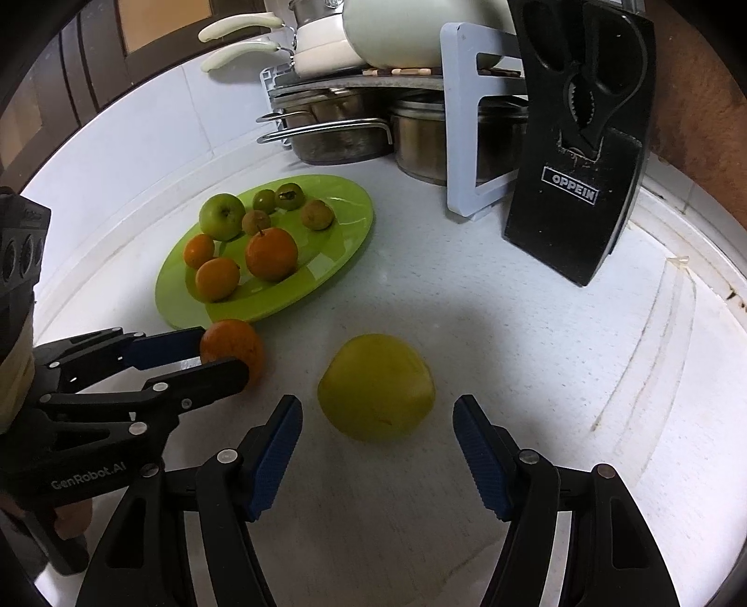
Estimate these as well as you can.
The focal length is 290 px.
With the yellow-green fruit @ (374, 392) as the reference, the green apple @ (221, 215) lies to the left in the picture.
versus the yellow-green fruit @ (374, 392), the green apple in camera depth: farther
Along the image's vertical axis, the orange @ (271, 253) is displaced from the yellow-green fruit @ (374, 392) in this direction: up.
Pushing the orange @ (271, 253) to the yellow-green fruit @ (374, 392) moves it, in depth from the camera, closer
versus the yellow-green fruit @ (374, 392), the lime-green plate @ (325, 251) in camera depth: farther
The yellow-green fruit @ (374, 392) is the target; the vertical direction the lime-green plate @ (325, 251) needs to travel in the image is down.
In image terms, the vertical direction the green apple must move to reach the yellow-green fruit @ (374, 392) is down.
